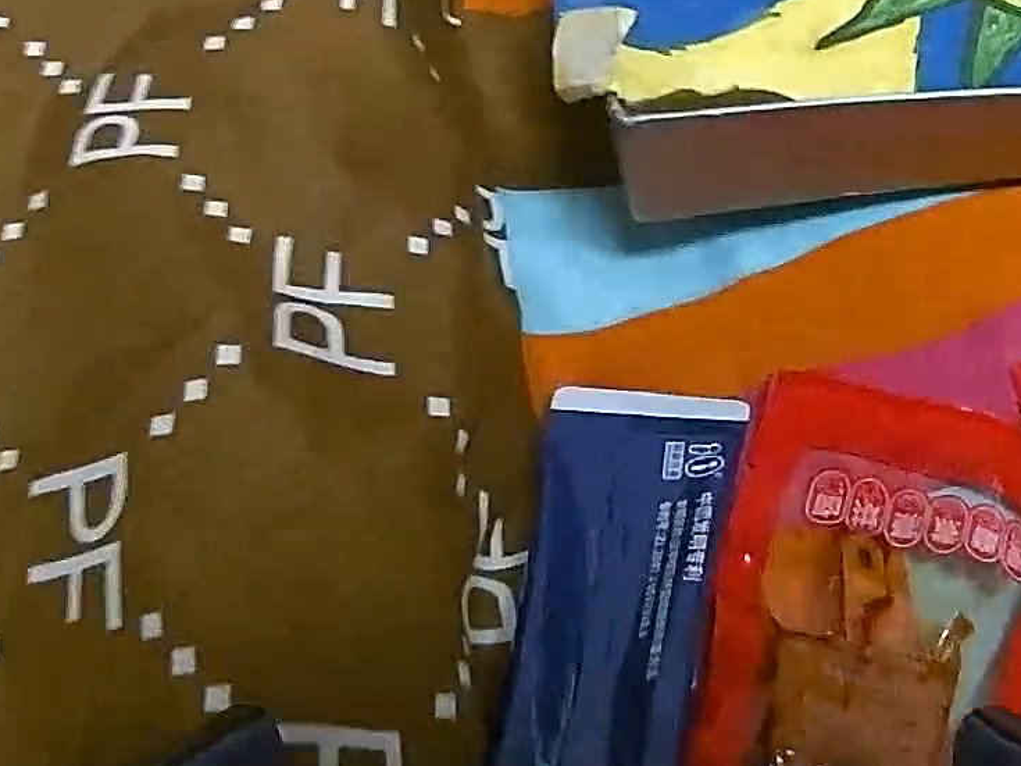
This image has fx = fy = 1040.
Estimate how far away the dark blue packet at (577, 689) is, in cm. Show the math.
Actual size ≈ 3.4 cm
Edge pixels: (510, 678), (691, 709)
Size in the image = √((691 - 510)² + (709 - 678)²) = 184 px
Depth = focal length · actual size / size in the image = 1040 · 3.4 / 184 = 19.2 cm
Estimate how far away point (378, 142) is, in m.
0.224
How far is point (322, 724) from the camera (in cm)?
16.3
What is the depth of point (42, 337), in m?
0.194
